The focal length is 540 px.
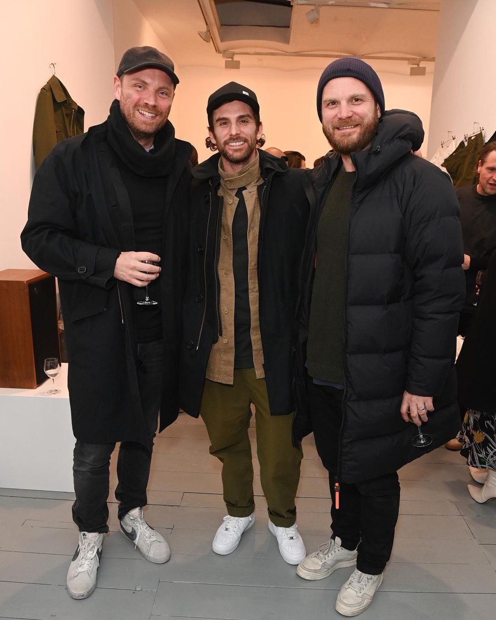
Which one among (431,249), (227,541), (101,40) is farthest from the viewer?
(101,40)

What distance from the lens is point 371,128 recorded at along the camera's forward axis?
1732 millimetres

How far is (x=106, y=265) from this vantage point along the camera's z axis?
1.82 m

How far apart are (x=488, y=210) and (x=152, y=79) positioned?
6.59ft

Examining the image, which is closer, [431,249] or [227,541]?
[431,249]

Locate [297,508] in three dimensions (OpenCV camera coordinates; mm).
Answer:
(244, 974, 2641)

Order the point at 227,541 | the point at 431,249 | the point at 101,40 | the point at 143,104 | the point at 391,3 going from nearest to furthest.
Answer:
1. the point at 431,249
2. the point at 143,104
3. the point at 227,541
4. the point at 101,40
5. the point at 391,3

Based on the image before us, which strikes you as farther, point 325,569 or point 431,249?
point 325,569

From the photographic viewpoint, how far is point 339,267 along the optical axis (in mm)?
1768

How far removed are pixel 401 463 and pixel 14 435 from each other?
1.88 m

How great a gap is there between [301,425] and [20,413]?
1447 mm

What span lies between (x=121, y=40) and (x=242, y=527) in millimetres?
5521

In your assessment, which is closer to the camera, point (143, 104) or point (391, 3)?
point (143, 104)

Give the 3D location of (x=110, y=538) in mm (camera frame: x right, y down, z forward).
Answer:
(-604, 1005, 2373)

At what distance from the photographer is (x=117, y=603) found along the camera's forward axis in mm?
1993

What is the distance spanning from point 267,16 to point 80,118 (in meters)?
4.49

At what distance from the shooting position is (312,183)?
1.95 metres

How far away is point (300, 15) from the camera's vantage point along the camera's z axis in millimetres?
6586

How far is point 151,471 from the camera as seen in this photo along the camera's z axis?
2977mm

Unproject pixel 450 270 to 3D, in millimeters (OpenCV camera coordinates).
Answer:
(602, -118, 1602)

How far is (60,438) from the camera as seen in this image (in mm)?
2668

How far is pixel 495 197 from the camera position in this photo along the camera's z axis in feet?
9.78

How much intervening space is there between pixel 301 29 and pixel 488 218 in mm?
5380
